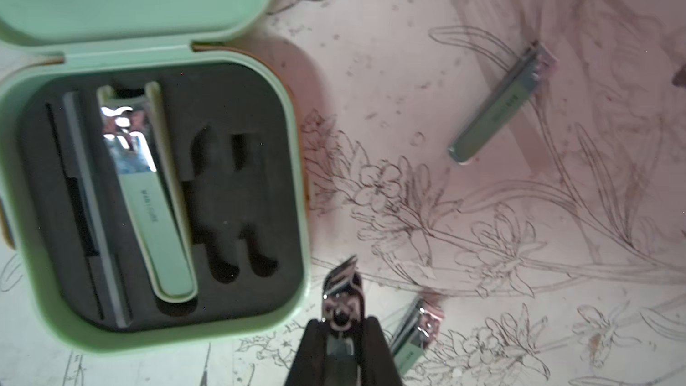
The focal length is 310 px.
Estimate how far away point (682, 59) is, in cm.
14.5
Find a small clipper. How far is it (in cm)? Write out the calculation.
Location: (133, 121)
Opposite edges: (128, 98), (172, 302)
Size in pixels = √((172 - 128)² + (302 - 98)²) = 209 px
Actual size ≈ 8.0 cm
Depth = focal length · actual size / size in pixels = 310 · 8.0 / 209 = 11.9 cm
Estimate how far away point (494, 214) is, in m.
0.150
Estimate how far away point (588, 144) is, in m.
0.148
